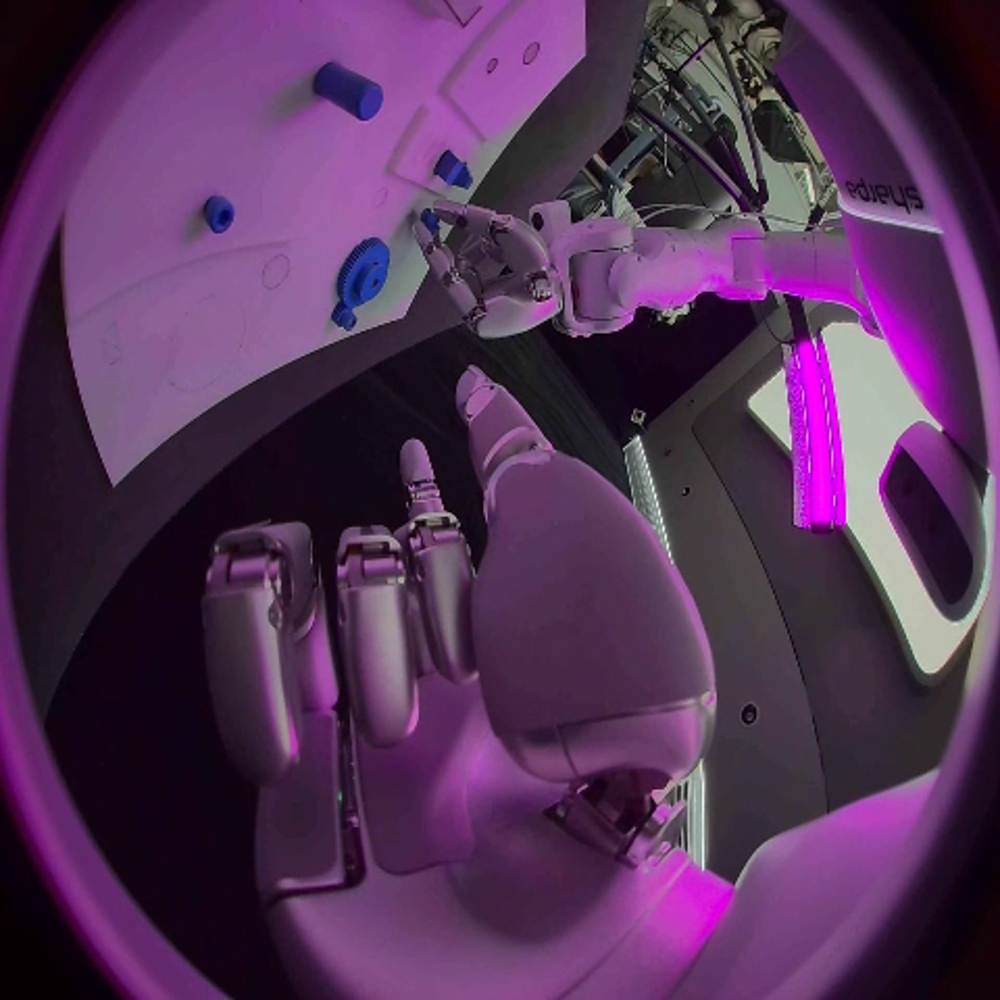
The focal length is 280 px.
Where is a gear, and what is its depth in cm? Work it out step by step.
Location: (361, 271)
Edges: (337, 326), (380, 240)
Size in pixels = √((380 − 337)² + (326 − 240)²) = 96 px
Real size ≈ 8.1 cm
Depth = focal length × real size ÷ size in pixels = 280 × 8.1 ÷ 96 = 23.6 cm
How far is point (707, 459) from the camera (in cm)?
182.4
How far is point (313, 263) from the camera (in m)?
0.171
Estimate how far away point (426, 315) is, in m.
0.499
